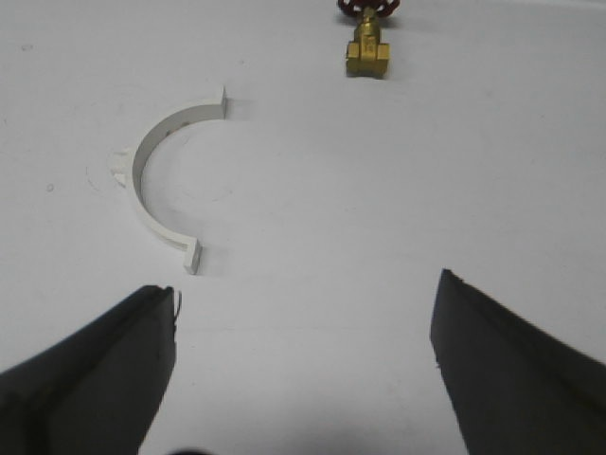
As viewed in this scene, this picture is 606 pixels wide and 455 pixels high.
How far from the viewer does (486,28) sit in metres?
0.43

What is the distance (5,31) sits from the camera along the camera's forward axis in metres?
0.41

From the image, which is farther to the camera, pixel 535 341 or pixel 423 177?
pixel 423 177

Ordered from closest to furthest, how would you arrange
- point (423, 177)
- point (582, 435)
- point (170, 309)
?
point (582, 435)
point (170, 309)
point (423, 177)

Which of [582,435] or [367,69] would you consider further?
[367,69]

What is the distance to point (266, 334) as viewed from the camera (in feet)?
1.02

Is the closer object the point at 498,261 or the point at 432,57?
the point at 498,261

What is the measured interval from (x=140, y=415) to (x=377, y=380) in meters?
0.23

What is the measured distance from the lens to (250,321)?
0.31 metres

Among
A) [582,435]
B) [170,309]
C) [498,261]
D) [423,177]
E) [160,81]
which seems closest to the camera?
[582,435]

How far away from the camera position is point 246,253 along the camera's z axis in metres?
0.33

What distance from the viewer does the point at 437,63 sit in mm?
409

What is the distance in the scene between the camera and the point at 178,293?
0.32m

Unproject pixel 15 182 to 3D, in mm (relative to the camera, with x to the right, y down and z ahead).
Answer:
(-215, -18, 349)

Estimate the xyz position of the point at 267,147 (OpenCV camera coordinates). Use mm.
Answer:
(-29, -47, 370)

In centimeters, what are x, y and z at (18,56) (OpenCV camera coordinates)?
(-24.2, -12.7, 39.6)

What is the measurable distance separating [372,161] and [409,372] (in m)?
0.16

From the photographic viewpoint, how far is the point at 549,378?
0.07 metres

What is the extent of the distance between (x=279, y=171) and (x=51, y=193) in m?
0.17

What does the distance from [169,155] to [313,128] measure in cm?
11.6

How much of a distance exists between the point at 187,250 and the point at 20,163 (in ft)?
0.51

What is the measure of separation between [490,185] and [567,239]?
0.07 meters

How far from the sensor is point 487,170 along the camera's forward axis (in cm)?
36.7
